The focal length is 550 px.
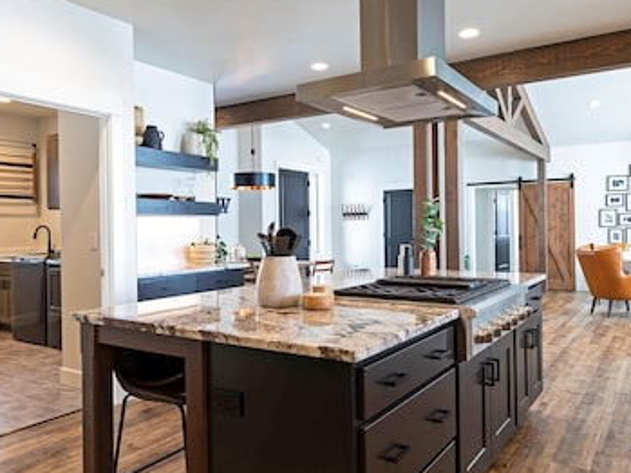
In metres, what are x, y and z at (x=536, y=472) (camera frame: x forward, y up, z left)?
(2.65, -1.12, -1.06)

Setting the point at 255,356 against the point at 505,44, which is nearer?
the point at 255,356

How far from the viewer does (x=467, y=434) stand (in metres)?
2.25

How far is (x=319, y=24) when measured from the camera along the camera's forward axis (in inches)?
150

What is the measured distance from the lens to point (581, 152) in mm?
9352

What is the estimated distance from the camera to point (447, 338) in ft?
6.74

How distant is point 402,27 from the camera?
2347 millimetres

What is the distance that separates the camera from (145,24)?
3761mm

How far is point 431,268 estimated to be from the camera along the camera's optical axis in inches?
130

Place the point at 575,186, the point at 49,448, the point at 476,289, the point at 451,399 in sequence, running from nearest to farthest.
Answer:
1. the point at 451,399
2. the point at 476,289
3. the point at 49,448
4. the point at 575,186

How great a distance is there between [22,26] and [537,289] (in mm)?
3442

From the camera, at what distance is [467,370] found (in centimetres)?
223

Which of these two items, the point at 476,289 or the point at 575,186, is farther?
the point at 575,186

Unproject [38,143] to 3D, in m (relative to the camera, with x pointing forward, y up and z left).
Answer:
(6.55, 1.12, 3.28)

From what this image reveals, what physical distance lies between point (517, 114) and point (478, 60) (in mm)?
3300

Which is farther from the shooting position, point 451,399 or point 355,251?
point 355,251

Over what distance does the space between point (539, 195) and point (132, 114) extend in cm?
751

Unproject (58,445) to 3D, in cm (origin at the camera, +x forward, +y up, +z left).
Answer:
(305, -112, 138)

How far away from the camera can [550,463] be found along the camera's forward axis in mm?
2743

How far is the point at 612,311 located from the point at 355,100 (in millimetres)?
6063

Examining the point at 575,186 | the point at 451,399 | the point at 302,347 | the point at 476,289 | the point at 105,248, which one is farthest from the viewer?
the point at 575,186

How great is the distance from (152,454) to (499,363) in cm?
182

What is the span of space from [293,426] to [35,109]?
19.4 feet
